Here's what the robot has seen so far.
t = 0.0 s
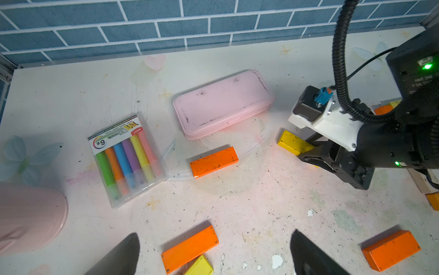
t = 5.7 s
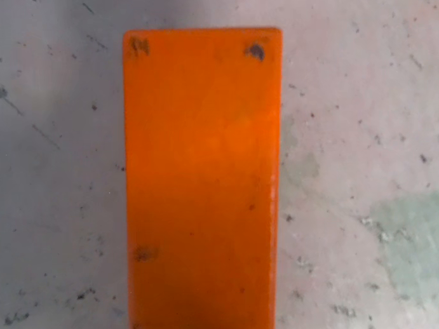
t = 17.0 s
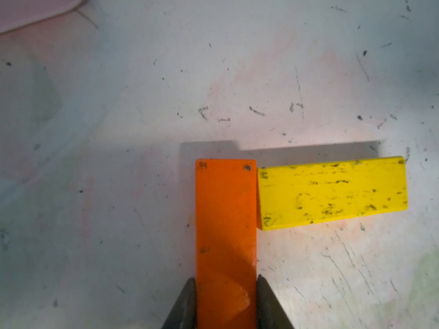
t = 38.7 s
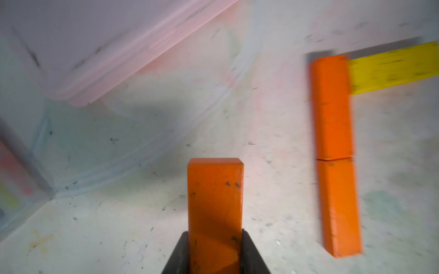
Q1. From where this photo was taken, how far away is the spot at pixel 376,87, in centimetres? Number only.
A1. 14.0

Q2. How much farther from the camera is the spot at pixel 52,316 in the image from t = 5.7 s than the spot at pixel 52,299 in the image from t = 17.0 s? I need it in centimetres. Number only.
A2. 3.8

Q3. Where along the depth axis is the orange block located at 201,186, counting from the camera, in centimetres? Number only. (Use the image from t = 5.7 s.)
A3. 7.7

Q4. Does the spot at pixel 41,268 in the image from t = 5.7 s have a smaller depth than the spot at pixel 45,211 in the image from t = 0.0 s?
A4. yes

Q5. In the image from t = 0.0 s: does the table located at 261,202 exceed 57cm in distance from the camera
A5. no

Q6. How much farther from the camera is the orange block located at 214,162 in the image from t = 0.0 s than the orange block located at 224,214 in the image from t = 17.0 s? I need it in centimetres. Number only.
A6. 20.6

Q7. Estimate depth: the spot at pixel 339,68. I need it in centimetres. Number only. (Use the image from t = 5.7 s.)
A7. 11.6

